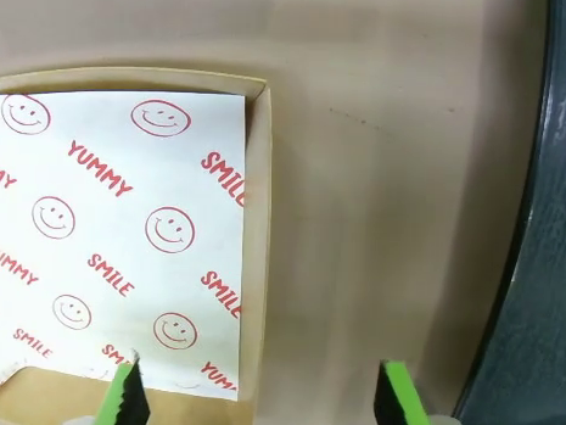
How far is the liner at (80, 230) located from the point at (91, 270)?
Approximately 17 millimetres
farther from camera: the point at (413, 31) than the liner at (80, 230)?
Nope
What depth does the camera see the point at (134, 214) at?
Approximately 146 millimetres
